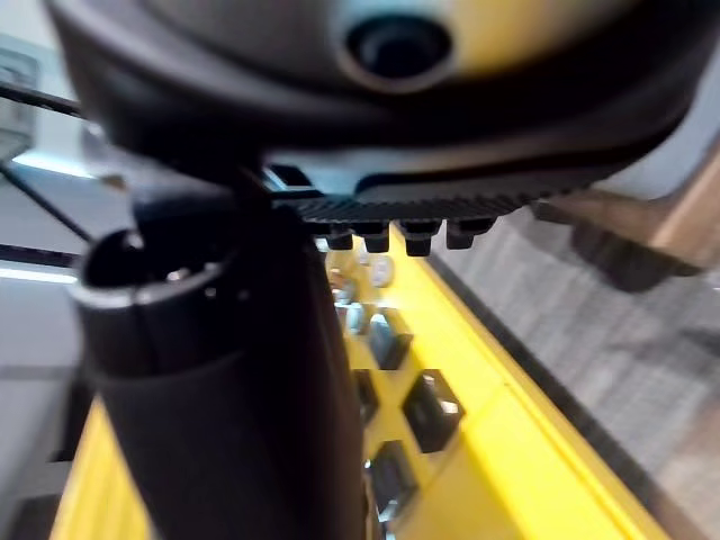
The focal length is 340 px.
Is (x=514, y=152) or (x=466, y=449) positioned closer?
(x=514, y=152)

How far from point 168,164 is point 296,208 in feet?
0.068

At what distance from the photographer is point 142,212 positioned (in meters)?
0.048

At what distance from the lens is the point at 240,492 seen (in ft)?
0.165

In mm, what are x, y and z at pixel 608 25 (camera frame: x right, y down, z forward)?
(34, -35, 47)

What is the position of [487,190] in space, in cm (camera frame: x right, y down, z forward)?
(2.3, -1.6, 6.4)

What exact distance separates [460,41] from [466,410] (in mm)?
760

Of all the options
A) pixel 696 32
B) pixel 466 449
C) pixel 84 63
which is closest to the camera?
pixel 84 63

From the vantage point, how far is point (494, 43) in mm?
50

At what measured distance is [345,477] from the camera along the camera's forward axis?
63 millimetres

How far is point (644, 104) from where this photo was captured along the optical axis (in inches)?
2.93

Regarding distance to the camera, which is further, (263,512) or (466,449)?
(466,449)

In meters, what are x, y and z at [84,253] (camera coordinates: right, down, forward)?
(-0.038, -0.003, 0.046)

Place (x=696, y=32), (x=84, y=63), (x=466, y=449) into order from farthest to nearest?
(x=466, y=449), (x=696, y=32), (x=84, y=63)

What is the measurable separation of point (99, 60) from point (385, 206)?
0.157ft

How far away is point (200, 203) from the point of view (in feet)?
0.160

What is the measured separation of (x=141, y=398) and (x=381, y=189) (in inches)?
1.90

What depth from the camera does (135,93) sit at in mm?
49

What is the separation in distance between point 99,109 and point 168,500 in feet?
0.193

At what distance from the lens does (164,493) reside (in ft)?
0.161

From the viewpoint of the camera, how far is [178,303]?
0.137 feet

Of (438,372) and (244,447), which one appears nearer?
(244,447)

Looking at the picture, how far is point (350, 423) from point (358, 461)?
0.012m
